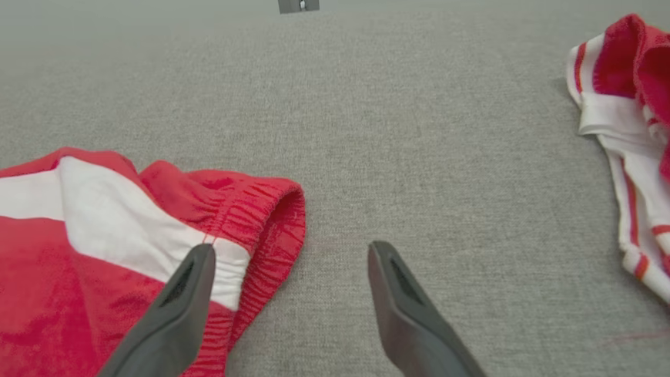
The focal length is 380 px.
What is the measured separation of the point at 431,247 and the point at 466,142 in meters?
0.071

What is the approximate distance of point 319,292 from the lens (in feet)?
0.507

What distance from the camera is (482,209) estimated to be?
0.180m

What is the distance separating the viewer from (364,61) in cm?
27.6

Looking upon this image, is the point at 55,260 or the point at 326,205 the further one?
the point at 326,205

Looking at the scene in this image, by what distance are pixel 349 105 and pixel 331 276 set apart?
119mm

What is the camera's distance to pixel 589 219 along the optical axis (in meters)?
0.174

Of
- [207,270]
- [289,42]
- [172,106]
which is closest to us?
[207,270]

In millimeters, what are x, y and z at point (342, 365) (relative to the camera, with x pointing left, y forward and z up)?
(-3, 136, -65)

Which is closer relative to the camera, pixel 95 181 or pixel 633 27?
pixel 95 181

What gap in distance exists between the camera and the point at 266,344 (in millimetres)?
141

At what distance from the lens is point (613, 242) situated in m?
0.165

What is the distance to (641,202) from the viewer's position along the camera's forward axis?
169 millimetres

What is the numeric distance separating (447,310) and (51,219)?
173 mm

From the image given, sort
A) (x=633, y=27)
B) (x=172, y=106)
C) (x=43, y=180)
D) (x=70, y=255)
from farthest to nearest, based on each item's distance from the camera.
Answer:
(x=172, y=106)
(x=633, y=27)
(x=43, y=180)
(x=70, y=255)

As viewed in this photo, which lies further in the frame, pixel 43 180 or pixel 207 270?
pixel 43 180

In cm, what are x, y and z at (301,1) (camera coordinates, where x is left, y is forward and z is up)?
(5.8, 64.5, 30.8)

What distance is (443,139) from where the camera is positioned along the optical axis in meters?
0.212

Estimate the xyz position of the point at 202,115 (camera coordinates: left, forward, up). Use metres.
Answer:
(0.087, 0.241, 0.048)

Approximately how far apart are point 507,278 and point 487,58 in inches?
6.61

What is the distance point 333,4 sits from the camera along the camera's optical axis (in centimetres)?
64.8

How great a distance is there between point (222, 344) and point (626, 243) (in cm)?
15.8

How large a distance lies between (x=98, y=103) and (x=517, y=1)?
1.126 ft
